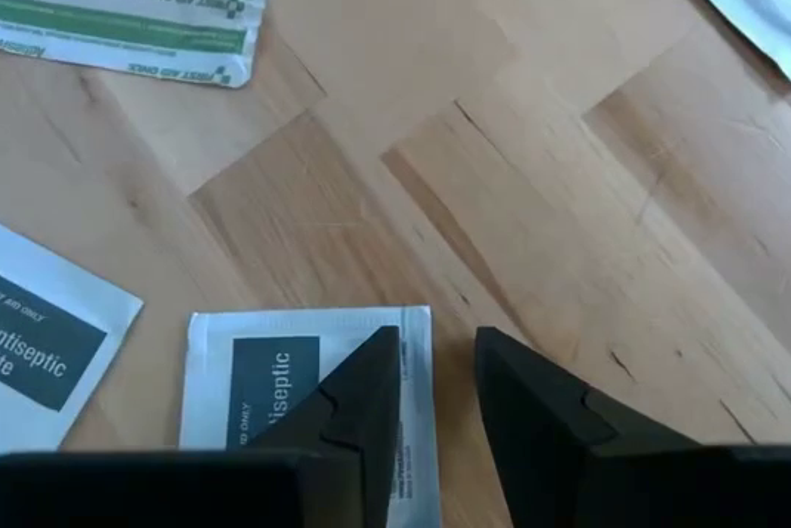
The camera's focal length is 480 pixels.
Along the tool axis, the strip sits beyond the tool tip by 3.4 centimeters.
In the camera picture, the vertical way to aim at the strip is up.
From the hand's current position, the strip is to the left.
